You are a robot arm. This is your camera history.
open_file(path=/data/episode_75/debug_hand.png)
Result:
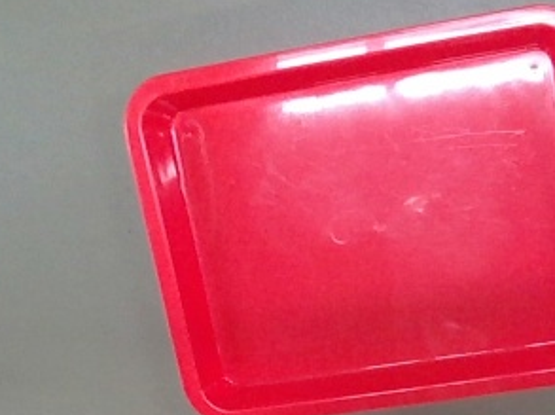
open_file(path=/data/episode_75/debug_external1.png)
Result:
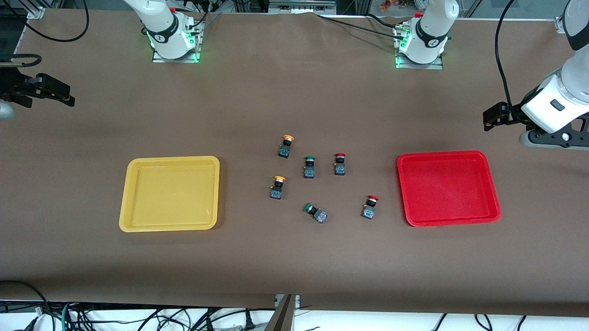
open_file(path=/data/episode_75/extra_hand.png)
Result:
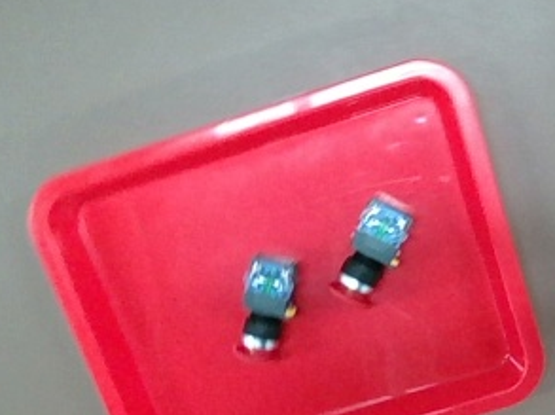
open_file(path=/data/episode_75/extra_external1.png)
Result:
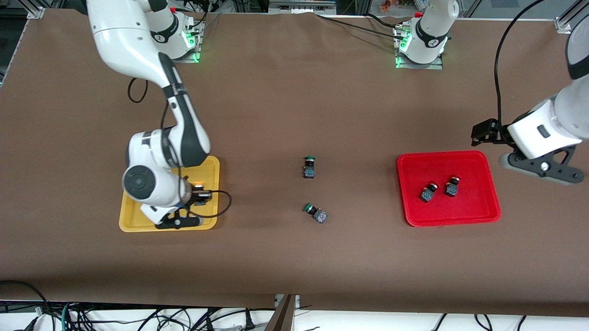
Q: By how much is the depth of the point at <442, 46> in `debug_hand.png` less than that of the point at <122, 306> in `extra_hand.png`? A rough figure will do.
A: 9 cm
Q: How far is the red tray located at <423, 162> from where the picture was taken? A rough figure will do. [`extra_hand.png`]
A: 55 cm
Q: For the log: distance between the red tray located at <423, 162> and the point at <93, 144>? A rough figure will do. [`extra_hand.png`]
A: 25 cm
